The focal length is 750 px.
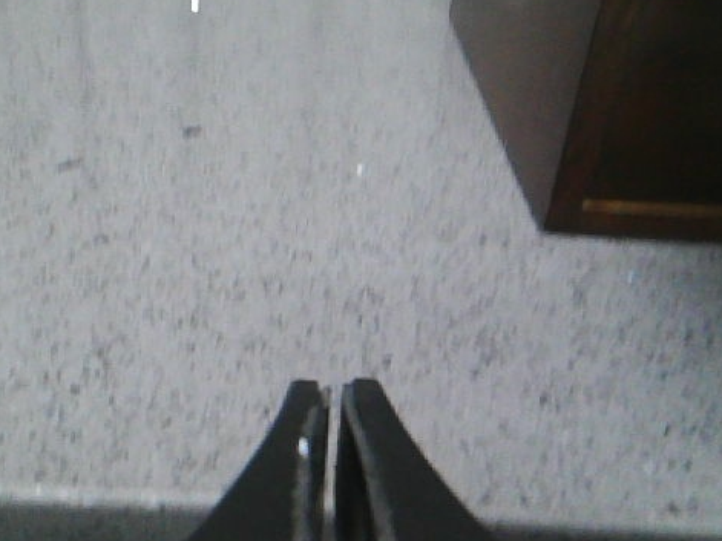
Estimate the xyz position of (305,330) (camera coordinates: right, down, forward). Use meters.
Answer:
(-0.016, 0.017, 0.215)

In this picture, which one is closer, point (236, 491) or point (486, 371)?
point (236, 491)

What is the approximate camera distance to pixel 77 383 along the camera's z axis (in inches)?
7.54

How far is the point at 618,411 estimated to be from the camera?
20.0 cm

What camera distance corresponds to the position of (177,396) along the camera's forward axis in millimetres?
191

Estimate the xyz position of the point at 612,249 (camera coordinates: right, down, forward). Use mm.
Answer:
(85, -8, 261)

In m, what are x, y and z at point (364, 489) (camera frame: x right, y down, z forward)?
(0.000, 0.024, 0.087)

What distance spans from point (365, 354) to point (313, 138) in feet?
0.433

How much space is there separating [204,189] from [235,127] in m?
0.053

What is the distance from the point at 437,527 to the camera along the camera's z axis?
3.04 inches

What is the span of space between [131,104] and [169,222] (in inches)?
3.90

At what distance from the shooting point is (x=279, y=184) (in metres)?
0.280

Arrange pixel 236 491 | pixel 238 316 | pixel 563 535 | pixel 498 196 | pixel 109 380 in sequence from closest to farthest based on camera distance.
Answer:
pixel 236 491 → pixel 563 535 → pixel 109 380 → pixel 238 316 → pixel 498 196

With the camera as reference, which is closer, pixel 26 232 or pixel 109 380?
pixel 109 380

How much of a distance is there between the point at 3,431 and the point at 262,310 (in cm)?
7.4

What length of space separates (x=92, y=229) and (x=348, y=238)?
0.277 feet

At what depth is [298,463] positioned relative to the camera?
8.8cm

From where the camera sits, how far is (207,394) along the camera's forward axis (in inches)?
7.58

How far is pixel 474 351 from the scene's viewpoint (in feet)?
0.701

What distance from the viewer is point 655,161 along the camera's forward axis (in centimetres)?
24.9

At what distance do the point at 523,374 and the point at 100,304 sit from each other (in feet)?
0.395

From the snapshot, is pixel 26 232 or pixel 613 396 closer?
pixel 613 396

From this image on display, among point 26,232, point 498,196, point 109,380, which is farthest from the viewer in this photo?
point 498,196
